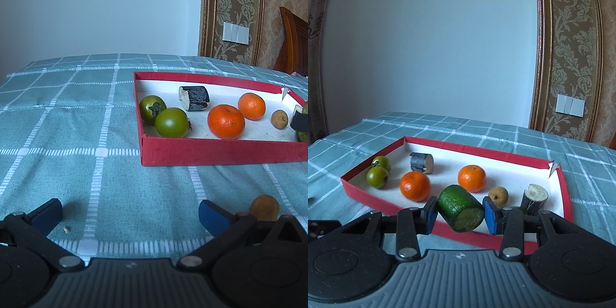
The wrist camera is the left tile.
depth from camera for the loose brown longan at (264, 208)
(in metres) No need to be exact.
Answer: About 0.14 metres from the camera.
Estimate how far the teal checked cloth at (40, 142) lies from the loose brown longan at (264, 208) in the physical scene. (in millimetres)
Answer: The distance is about 232 millimetres.
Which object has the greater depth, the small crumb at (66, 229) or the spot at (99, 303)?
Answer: I'd go with the small crumb at (66, 229).
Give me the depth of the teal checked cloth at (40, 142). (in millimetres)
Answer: It's roughly 210 millimetres from the lens.
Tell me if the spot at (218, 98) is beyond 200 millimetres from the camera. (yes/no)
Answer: Yes.
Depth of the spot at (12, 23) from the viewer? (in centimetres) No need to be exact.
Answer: Looks like 53 centimetres.
